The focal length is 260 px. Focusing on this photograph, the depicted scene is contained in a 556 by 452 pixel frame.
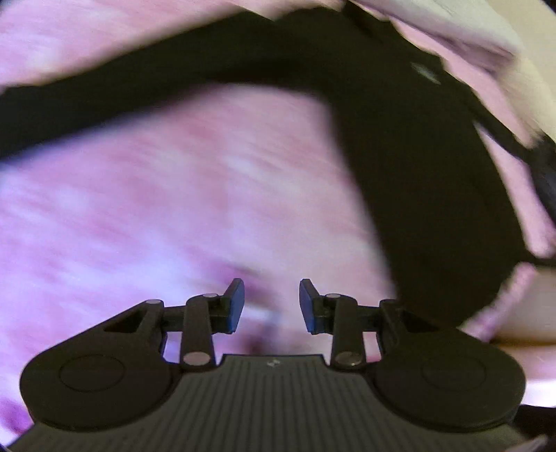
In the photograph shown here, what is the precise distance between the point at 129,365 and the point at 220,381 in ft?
0.082

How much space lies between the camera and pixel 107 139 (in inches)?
7.87

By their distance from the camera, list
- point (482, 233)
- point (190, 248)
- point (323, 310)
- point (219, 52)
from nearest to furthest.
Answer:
point (323, 310)
point (190, 248)
point (219, 52)
point (482, 233)

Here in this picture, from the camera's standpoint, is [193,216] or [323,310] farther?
[193,216]

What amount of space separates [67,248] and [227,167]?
16.2 centimetres

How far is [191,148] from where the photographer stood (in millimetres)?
226

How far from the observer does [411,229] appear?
0.883 ft

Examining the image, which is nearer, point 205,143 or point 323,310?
point 323,310

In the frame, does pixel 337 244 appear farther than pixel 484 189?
No

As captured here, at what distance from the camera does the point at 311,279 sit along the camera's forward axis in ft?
0.733

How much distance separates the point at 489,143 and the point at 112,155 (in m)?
0.730

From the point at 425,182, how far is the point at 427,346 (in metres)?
0.301

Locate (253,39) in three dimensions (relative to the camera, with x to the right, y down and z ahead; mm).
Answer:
(-29, -245, 271)

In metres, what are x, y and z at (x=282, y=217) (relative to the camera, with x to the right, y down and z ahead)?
(0.006, -0.011, 0.233)

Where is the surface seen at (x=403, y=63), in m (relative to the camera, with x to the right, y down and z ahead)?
(0.253, -0.330, 0.395)

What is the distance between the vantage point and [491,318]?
0.293 m

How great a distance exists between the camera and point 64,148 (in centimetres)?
18.1

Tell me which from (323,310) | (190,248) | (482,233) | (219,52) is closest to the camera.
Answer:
(323,310)

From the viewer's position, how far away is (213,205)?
218 mm

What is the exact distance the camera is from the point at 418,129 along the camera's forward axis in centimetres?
33.3

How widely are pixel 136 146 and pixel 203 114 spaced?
0.076 metres

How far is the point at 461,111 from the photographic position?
41.8cm

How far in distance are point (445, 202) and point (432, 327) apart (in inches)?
11.85
